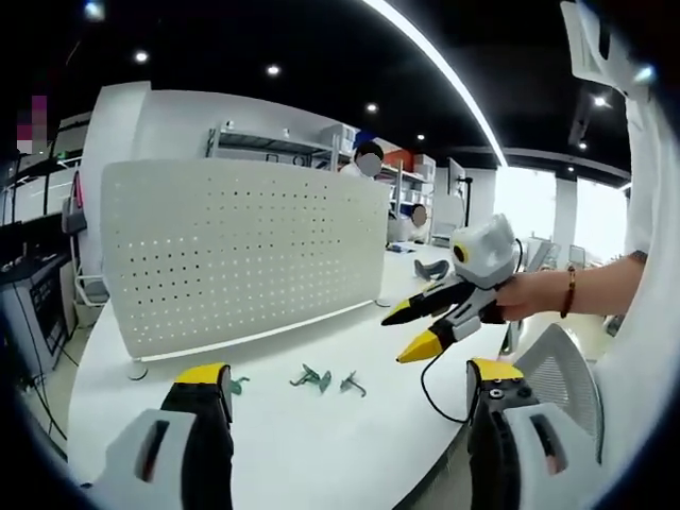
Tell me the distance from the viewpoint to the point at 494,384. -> 2.9 in
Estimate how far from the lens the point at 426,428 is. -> 9.6 in
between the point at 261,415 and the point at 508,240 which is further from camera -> the point at 261,415
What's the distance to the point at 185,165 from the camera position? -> 11.2 in
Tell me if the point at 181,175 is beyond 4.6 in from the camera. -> yes
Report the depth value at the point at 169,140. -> 67.5 in
